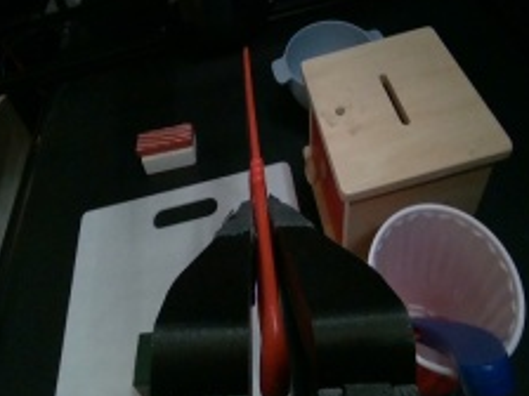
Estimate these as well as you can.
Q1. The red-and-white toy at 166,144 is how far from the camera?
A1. Depth: 0.482 m.

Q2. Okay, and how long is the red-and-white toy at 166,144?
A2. Roughly 0.074 m at its longest.

